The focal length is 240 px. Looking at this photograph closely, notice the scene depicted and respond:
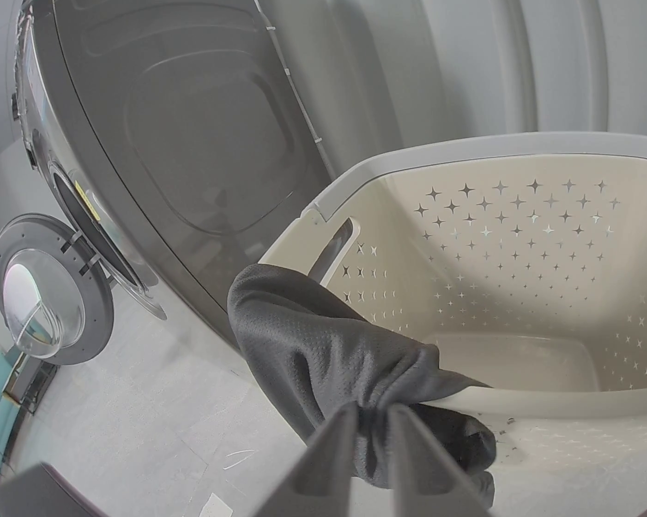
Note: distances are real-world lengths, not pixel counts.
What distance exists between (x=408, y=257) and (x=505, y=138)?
0.205 meters

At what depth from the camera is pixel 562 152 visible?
0.536ft

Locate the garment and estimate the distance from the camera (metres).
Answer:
[327, 358], 0.094 metres

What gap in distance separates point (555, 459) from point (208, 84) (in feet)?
2.043

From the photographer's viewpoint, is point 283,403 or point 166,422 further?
point 166,422

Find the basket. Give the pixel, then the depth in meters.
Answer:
(524, 150), 0.189 meters

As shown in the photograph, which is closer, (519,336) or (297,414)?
(297,414)

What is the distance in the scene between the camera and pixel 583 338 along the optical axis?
241mm

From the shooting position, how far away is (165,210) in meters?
0.258

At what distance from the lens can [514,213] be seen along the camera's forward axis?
0.755 ft

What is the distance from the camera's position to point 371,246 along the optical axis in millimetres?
296

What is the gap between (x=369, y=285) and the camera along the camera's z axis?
0.295 meters

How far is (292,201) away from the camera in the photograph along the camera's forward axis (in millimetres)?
427

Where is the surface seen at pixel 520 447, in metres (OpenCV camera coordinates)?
(0.165, 0.166, 0.125)

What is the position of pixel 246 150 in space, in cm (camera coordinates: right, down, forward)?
(-12.0, -16.3, 34.9)

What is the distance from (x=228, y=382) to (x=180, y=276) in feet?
1.455

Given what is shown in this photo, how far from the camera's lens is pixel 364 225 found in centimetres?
28.4

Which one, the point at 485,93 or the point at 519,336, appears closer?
the point at 519,336

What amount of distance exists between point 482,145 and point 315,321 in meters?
0.256
